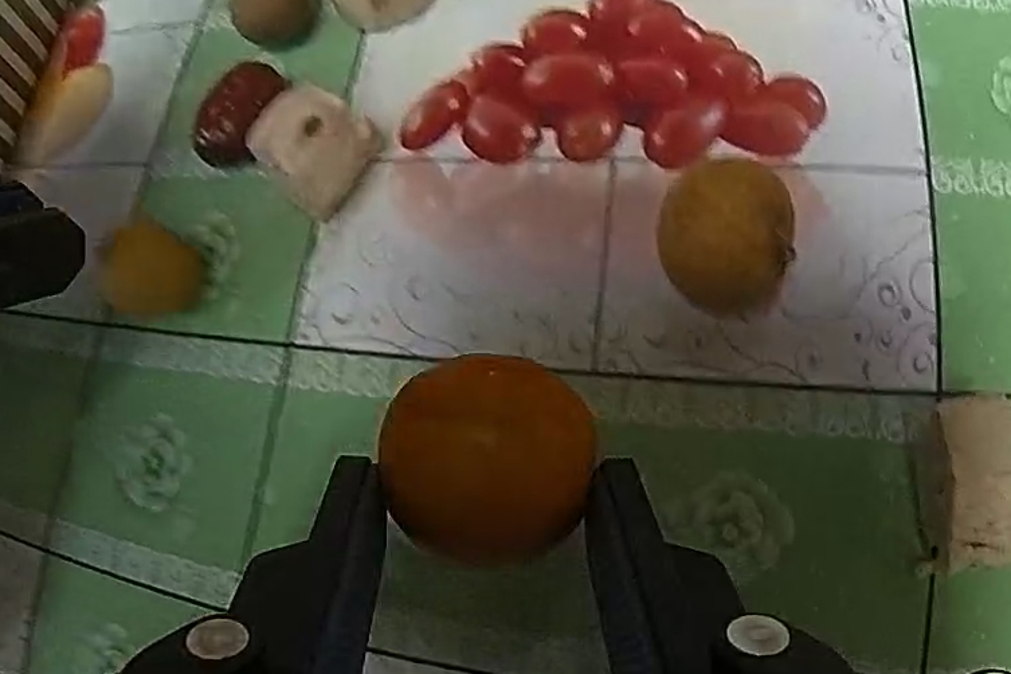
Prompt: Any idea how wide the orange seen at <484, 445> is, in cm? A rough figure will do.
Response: approx. 3cm

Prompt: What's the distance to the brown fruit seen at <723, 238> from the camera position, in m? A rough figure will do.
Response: approx. 0.14m

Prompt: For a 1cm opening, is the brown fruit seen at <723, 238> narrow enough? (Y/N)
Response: N

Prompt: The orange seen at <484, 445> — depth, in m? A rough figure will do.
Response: approx. 0.11m

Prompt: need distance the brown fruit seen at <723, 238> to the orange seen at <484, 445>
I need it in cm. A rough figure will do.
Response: approx. 6cm

